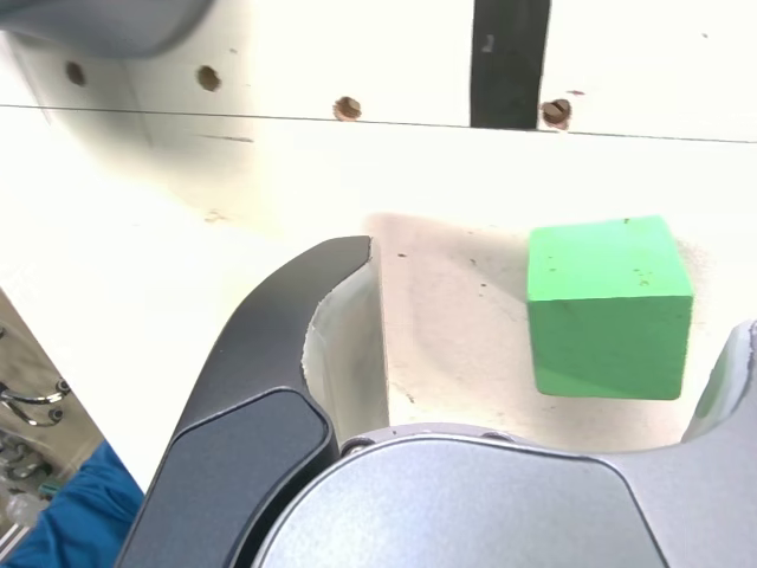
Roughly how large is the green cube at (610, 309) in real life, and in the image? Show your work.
Physical size ≈ 5.5 cm
Endpoints: (610, 220), (610, 397)
Size in pixels = 397 − 220 = 177 px
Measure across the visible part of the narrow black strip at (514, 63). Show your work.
Physical size ≈ 2.0 cm
Endpoints: (470, 62), (542, 65)
Size in pixels = √((542 − 470)² + (65 − 62)²) = 72 px
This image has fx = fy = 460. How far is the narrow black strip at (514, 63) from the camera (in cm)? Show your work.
Distance from the camera = focal length × physical size / size in pixels = 460 × 2.0 / 72 = 12.8 cm
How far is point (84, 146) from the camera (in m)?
0.19
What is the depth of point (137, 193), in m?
0.20
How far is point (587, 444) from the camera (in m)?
0.21
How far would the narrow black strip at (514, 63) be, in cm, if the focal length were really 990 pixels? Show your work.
Distance from the camera = focal length × physical size / size in pixels = 990 × 2.0 / 72 = 27.5 cm
